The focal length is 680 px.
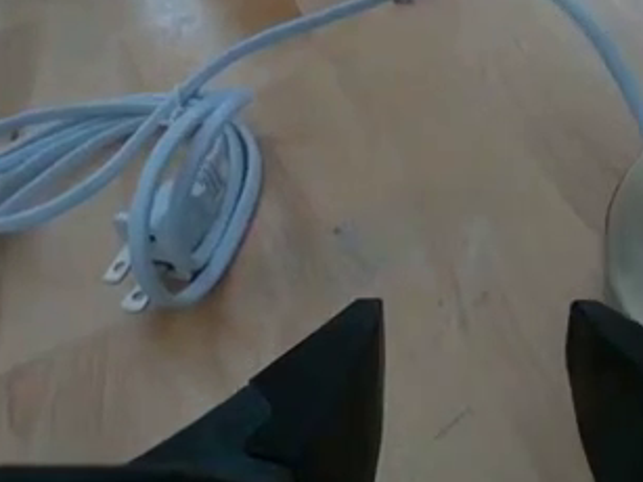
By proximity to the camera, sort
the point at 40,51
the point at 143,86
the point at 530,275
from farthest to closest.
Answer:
the point at 40,51
the point at 143,86
the point at 530,275

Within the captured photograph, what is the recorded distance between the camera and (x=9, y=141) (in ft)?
0.984

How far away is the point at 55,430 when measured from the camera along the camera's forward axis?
191 mm

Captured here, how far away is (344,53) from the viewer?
27.6 cm

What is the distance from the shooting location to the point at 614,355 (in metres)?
0.083

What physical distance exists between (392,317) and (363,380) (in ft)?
0.305

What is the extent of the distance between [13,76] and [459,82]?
0.226 m

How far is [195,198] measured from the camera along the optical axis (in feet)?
0.716

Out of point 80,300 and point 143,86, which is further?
point 143,86

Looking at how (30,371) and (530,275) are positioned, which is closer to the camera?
(530,275)

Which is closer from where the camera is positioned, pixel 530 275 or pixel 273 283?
pixel 530 275

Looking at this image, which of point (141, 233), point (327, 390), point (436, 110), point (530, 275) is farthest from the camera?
point (436, 110)

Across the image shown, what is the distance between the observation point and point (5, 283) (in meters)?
0.240

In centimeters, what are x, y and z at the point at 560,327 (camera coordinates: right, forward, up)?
(5.8, 16.0, -2.1)

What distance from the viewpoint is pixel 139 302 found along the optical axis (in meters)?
0.213

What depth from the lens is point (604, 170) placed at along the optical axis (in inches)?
7.47

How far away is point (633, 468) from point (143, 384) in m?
0.142

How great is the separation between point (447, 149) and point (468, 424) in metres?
0.097

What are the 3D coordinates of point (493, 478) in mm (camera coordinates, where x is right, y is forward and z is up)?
(36, 141, -50)

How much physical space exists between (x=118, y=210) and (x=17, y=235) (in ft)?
0.128

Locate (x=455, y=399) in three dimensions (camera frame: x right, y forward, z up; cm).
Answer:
(3.1, 15.7, -3.6)

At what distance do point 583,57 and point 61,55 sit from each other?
0.250m

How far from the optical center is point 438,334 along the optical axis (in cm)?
17.1
